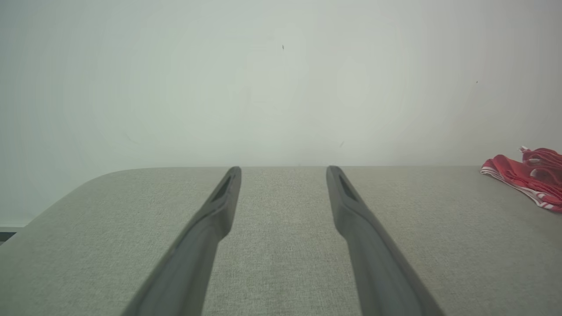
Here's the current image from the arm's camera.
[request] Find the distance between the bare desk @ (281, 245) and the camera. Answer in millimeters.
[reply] 255 millimeters, roughly.
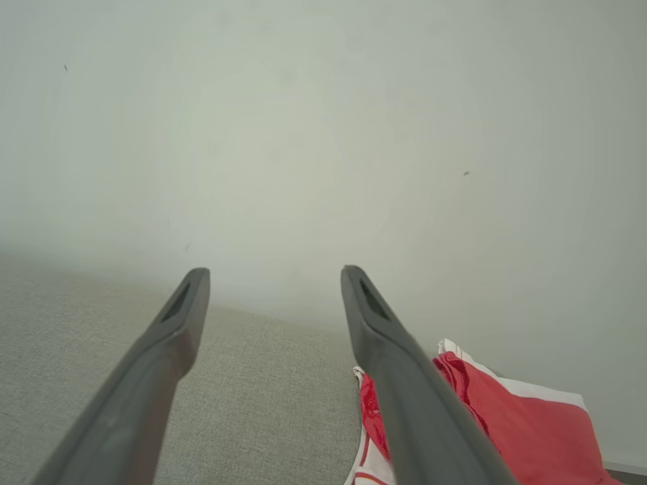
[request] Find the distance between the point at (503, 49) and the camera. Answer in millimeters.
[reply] 416 millimeters, roughly.
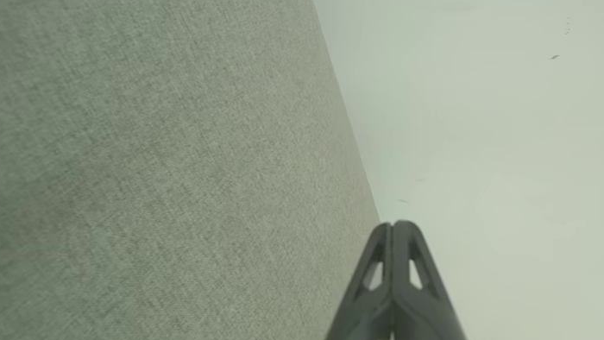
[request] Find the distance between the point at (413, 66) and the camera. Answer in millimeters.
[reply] 484 millimeters, roughly.
